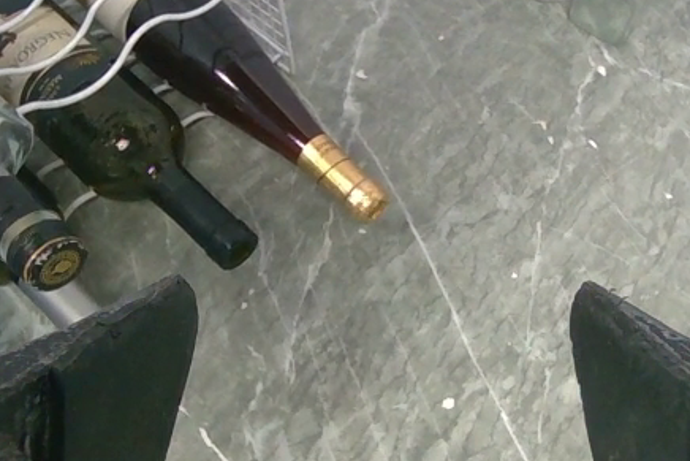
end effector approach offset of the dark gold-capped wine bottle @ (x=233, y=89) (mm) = 278
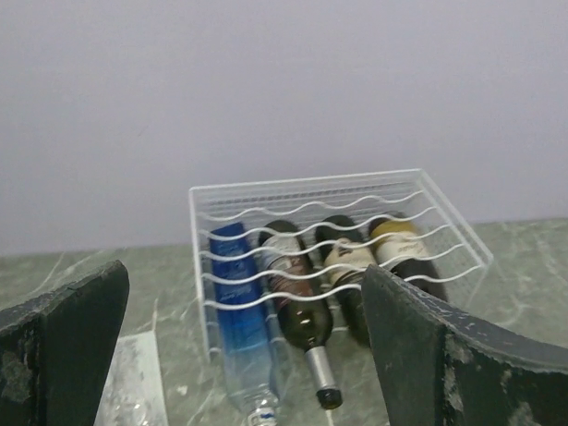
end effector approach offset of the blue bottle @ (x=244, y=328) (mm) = 133
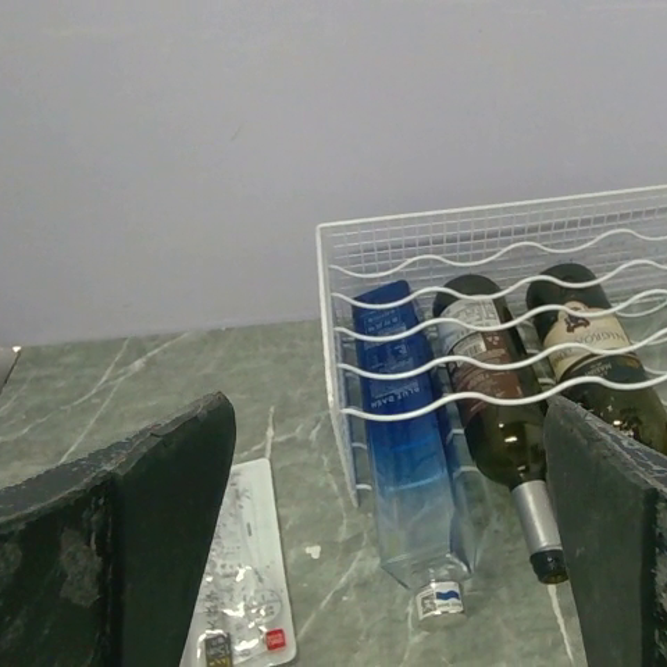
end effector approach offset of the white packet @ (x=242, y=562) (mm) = 77
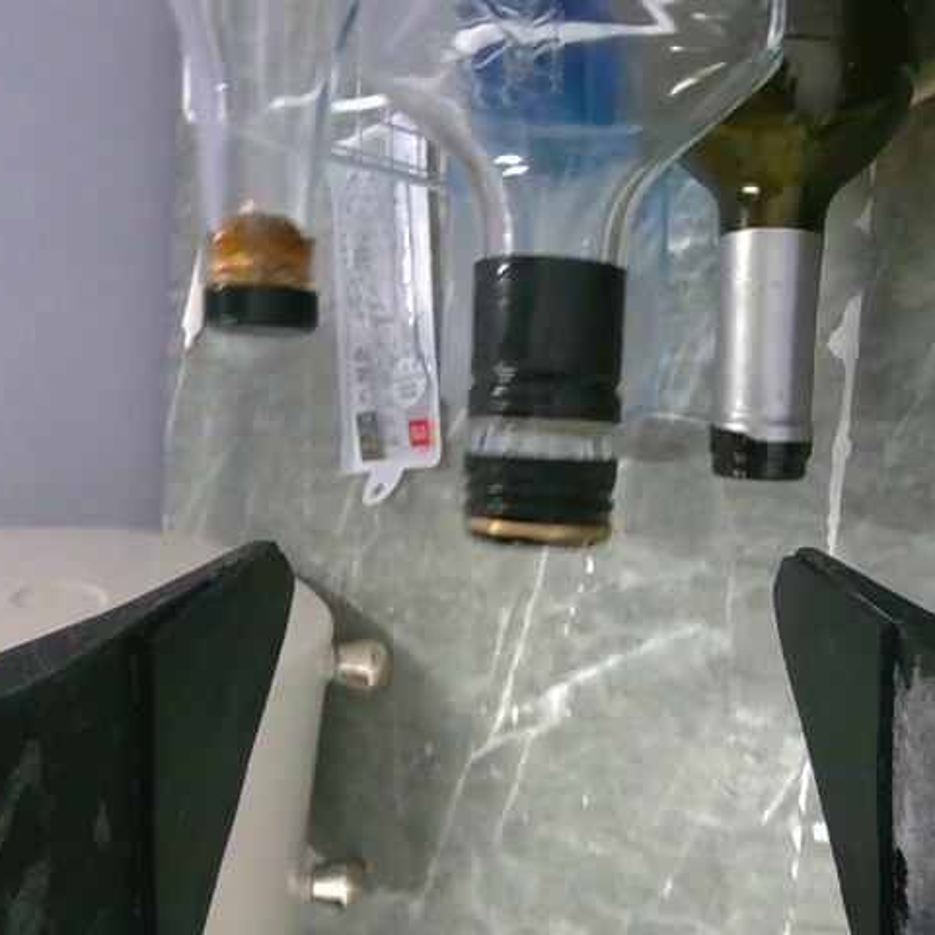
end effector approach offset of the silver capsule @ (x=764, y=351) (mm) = 91
